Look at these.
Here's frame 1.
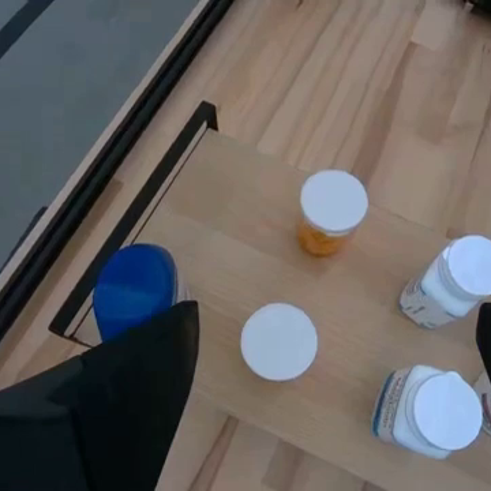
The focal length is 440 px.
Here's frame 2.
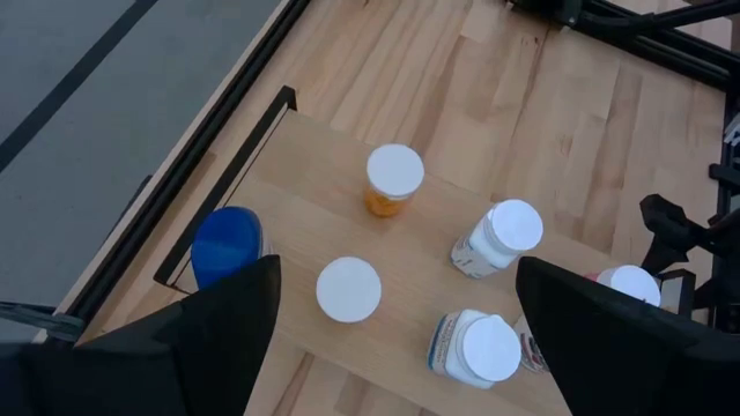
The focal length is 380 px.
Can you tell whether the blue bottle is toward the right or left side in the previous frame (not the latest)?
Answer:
left
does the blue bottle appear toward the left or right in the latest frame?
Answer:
left
